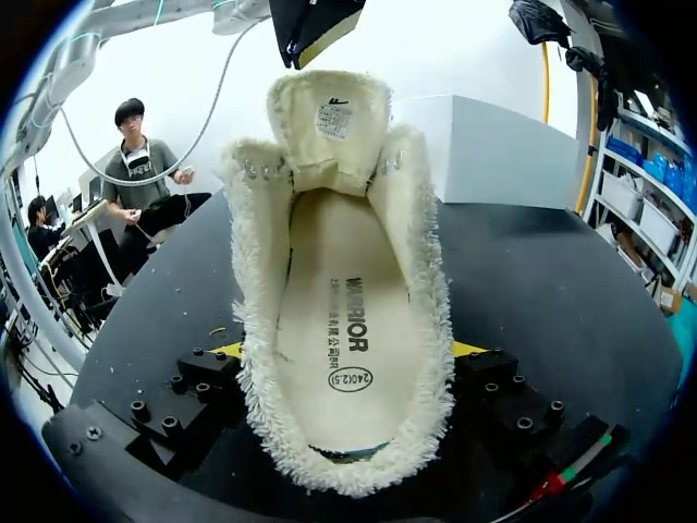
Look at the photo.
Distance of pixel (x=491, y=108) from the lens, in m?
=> Close to 0.194 meters.
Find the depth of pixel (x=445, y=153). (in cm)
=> Depth: 24.5 centimeters.
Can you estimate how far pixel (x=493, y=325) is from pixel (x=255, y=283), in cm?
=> Straight line: 13.6 centimeters.
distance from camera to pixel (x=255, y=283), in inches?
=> Its depth is about 3.3 inches.
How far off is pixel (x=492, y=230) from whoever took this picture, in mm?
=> Its depth is about 215 millimeters.
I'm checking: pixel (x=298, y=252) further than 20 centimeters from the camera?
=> no
